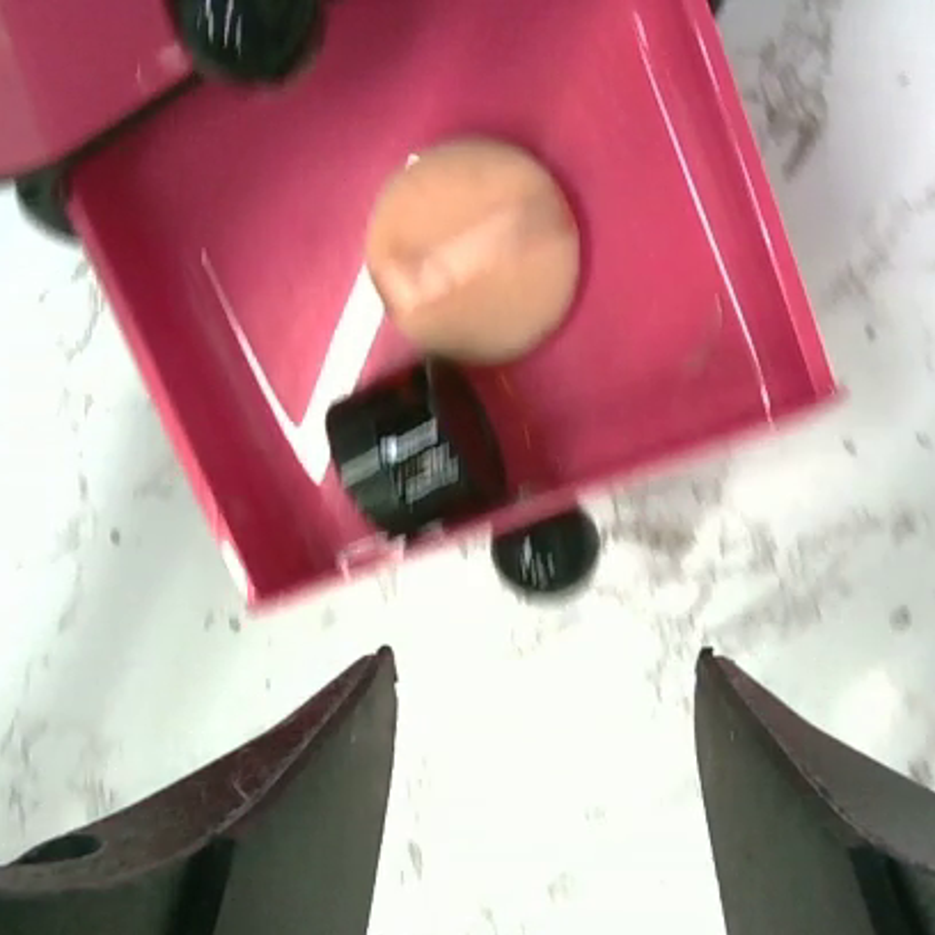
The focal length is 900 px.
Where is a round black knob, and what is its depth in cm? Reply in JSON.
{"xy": [241, 40], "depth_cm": 16.6}
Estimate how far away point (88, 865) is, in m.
0.070
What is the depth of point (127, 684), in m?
0.373
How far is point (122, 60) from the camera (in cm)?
19.0
